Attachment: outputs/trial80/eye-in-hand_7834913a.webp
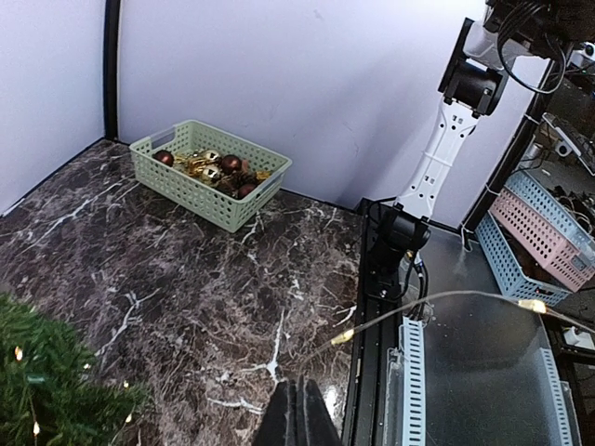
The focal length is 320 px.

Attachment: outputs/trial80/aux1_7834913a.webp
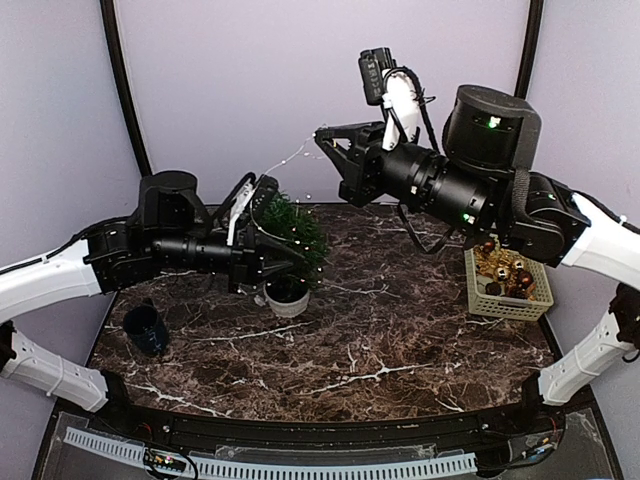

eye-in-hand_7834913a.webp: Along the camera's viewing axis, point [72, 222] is 506 mm out.
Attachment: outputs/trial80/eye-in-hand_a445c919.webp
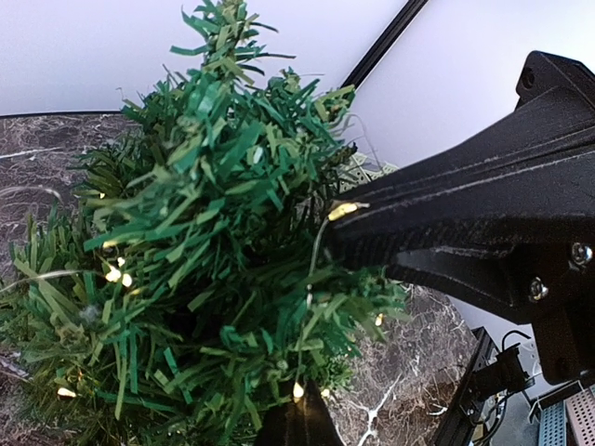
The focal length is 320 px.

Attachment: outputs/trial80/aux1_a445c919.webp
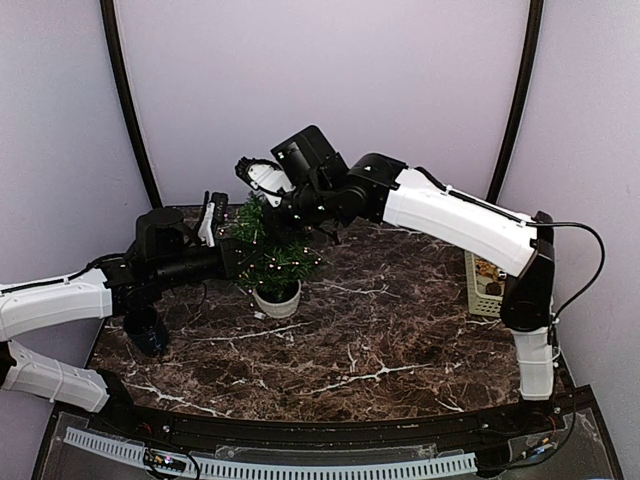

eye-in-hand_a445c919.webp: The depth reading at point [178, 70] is 504 mm.
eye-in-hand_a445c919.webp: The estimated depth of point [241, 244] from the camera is 86 mm.
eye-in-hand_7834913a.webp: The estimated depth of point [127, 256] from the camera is 487 mm.
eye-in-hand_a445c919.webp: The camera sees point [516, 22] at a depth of 508 mm.
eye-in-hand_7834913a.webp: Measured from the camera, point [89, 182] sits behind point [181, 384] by 242 mm.
